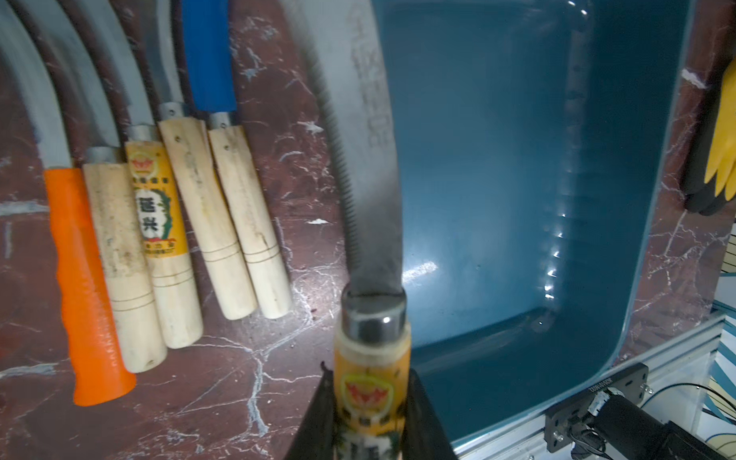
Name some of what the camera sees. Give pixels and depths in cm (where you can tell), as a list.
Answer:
- blue blade (209,52): 16.3 cm
- held sickle (374,222)

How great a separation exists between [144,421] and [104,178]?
0.179 m

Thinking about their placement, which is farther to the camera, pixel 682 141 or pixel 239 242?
pixel 682 141

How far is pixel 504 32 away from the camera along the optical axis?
22.3 cm

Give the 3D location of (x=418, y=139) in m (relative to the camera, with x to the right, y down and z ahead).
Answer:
(0.042, -0.069, 0.220)

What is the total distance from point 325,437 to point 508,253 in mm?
268

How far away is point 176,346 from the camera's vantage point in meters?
0.184

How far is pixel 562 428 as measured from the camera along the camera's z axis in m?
0.385

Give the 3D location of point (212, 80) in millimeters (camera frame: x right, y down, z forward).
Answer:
(-96, -87, 166)

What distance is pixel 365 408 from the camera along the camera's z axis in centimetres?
7.0

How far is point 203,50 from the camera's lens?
0.162m

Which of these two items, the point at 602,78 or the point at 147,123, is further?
the point at 602,78

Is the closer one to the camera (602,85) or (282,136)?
(282,136)

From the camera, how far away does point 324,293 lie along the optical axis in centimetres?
23.3

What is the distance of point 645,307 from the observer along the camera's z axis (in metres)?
0.400

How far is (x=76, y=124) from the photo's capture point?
0.160m

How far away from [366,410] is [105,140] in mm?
200

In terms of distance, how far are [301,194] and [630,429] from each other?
502mm
